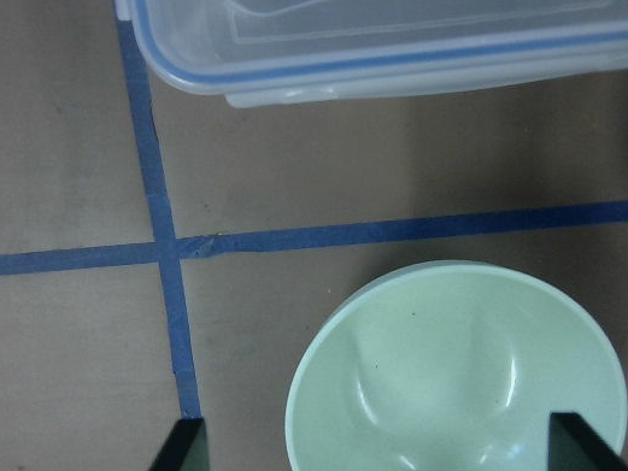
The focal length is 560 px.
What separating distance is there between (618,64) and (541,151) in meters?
0.075

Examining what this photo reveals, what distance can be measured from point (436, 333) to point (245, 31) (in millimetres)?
162

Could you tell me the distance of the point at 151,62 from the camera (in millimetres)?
171

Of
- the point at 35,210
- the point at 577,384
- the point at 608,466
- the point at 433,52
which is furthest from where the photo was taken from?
the point at 35,210

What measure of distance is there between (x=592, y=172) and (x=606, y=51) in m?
0.095

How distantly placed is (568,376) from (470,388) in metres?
0.049

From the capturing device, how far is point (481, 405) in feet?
0.894

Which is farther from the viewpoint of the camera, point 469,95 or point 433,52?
point 469,95

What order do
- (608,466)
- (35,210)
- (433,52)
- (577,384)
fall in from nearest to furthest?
(608,466) → (433,52) → (577,384) → (35,210)

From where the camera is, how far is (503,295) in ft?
0.788

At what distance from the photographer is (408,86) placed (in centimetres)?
17.5

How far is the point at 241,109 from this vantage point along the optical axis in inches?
9.72

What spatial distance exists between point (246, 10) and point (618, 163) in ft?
0.583

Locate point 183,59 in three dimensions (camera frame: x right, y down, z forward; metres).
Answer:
(-0.039, -0.053, 0.169)

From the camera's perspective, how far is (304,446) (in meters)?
0.233

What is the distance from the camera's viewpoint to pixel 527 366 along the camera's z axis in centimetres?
25.8

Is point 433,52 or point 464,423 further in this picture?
point 464,423

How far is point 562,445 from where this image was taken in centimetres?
13.5

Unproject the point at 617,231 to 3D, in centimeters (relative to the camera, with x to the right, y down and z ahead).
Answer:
(14.1, -0.2, 25.5)

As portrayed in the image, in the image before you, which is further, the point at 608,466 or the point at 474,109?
the point at 474,109

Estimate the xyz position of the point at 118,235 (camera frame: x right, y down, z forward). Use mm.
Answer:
(-91, 0, 264)

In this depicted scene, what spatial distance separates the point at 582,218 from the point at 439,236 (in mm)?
66

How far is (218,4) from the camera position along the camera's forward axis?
23.6cm
